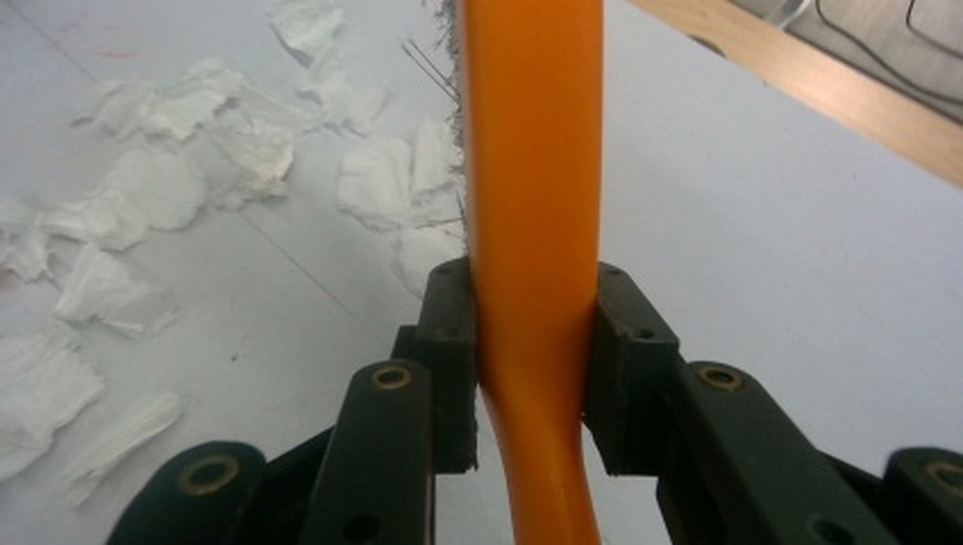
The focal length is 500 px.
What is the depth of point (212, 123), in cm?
26.0
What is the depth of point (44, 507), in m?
0.176
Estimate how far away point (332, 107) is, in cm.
27.7
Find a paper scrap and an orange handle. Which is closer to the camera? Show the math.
Paper scrap: pixel (151, 414), depth ≈ 19.2 cm
Orange handle: pixel (530, 39), depth ≈ 7.6 cm
Compare the depths: 7.6 < 19.2
Closer: orange handle
